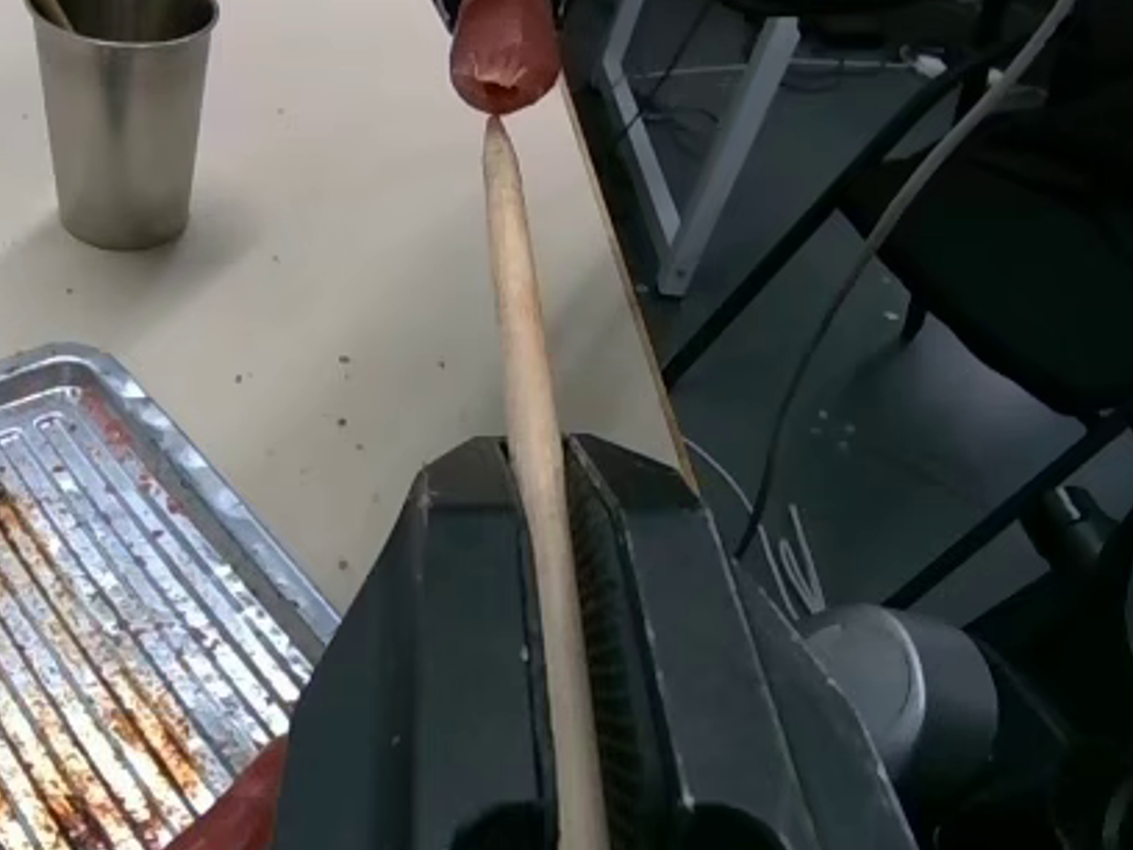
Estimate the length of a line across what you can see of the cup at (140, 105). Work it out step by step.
Physical span ≈ 5.1 cm
Edge pixels: (45, 105), (201, 105)
Span in the image = 201 − 45 = 156 px
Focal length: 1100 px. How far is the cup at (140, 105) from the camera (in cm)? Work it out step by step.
Depth = focal length × physical span ÷ span in the image = 1100 × 5.1 ÷ 156 = 36.0 cm
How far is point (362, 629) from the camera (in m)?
0.071
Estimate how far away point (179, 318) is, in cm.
37.2
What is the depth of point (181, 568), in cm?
29.1
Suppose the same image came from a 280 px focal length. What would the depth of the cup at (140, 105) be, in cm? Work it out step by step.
Depth = focal length × physical span ÷ span in the image = 280 × 5.1 ÷ 156 = 9.2 cm
